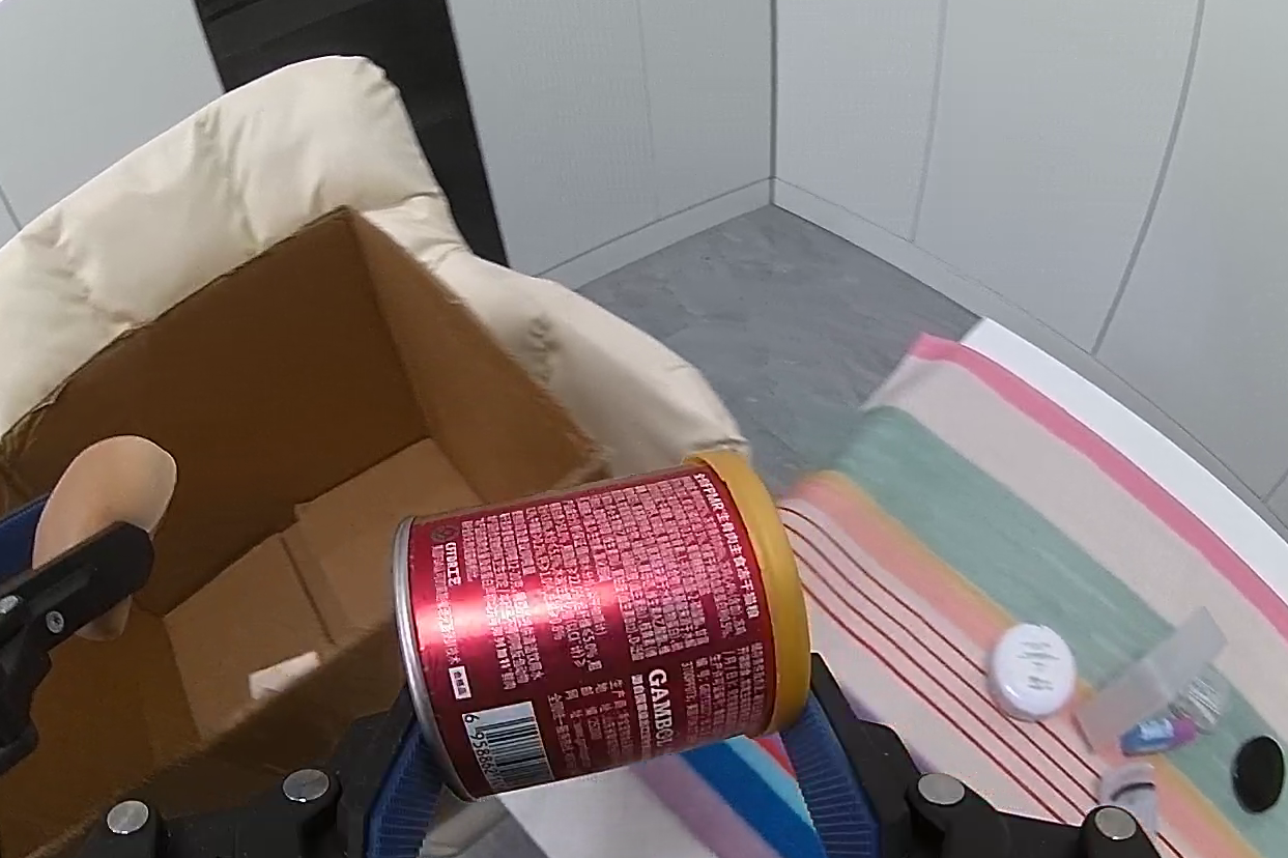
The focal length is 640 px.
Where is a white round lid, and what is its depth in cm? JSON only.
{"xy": [1034, 670], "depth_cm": 29.0}
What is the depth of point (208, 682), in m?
0.389
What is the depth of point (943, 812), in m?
0.066
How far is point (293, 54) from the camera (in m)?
0.688
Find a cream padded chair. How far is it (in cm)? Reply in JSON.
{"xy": [200, 197], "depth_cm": 43.4}
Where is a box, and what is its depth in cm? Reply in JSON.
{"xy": [324, 383], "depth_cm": 41.4}
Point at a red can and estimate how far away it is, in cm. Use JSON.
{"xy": [604, 627], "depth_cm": 9.1}
